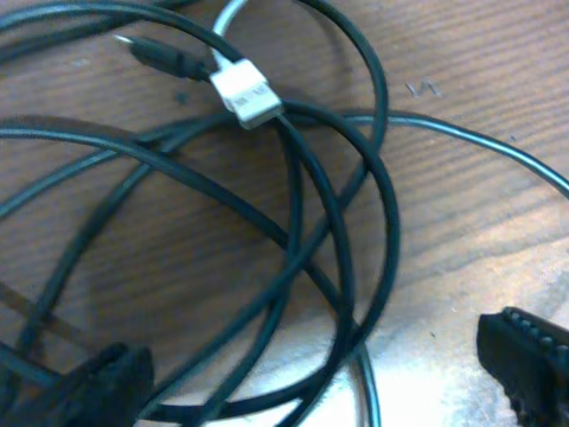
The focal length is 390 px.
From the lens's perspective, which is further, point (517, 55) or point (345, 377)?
point (517, 55)

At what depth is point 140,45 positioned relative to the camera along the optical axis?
0.139m

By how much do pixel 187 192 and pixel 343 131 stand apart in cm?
5.9

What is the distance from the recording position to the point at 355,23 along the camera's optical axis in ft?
0.494

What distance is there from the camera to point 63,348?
127 mm

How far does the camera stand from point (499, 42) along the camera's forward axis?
15.7cm

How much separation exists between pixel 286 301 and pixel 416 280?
0.050m

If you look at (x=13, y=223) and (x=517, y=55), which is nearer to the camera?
(x=13, y=223)

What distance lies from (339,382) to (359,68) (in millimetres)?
118

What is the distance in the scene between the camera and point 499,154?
151 millimetres

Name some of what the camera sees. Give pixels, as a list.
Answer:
- black cables (390, 225)
- white plug (244, 91)

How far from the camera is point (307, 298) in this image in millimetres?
136

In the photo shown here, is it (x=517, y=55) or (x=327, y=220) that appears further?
(x=517, y=55)

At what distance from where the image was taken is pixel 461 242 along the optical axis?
14.5 cm

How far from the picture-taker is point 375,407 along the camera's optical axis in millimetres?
128

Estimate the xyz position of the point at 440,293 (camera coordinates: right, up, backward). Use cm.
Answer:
(5.9, -3.0, -14.2)

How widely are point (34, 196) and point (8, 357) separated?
1.96 inches

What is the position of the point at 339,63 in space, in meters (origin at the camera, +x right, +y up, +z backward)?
(0.022, 0.058, -0.148)
